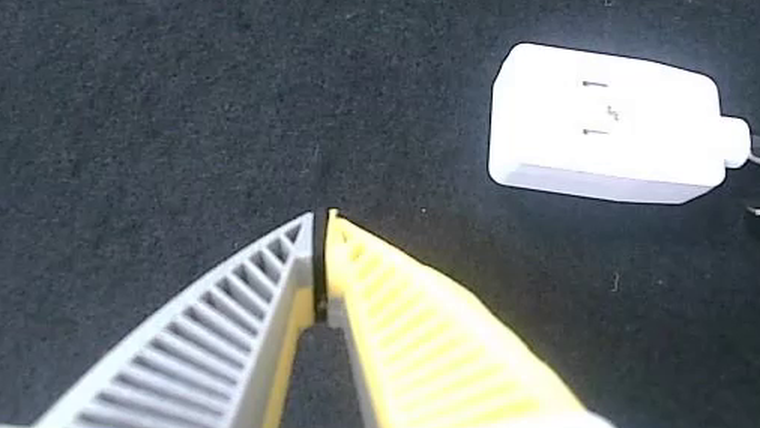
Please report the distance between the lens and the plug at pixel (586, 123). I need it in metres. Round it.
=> It's about 0.15 metres away.
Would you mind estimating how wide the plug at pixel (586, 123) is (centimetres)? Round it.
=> Close to 3 centimetres.
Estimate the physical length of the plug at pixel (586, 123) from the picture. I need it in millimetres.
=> Looks like 58 millimetres.
